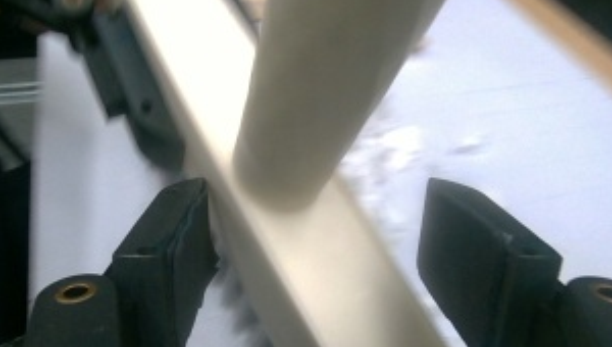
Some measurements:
**camera distance: the spot at pixel (149, 239) less than the spot at pixel (198, 88)? Yes or no?**
yes

**Looking from the camera, how much further away is the spot at pixel (566, 147) than the spot at pixel (13, 278)? Give it in m.**
roughly 0.105 meters

**What's the depth to the spot at pixel (523, 35)? Give it in m.**
roughly 0.502 meters

**Depth reading at the spot at pixel (358, 145)? Give it in m.**
roughly 0.337 meters

**How much distance separates the camera from the spot at pixel (47, 141)? Give it in m.**
roughly 0.293 meters

